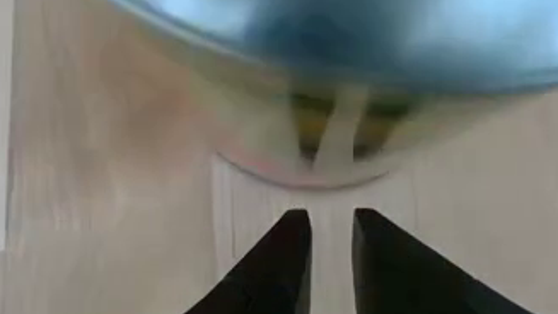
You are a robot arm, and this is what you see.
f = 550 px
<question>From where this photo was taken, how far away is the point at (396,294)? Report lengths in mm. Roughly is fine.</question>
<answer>78 millimeters.</answer>
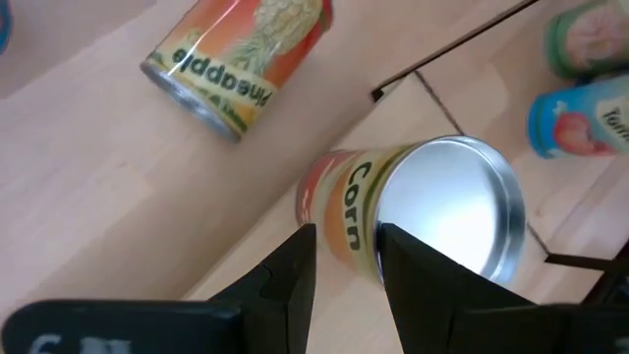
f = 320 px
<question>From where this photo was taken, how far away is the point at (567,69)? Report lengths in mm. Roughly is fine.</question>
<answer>314 millimeters.</answer>
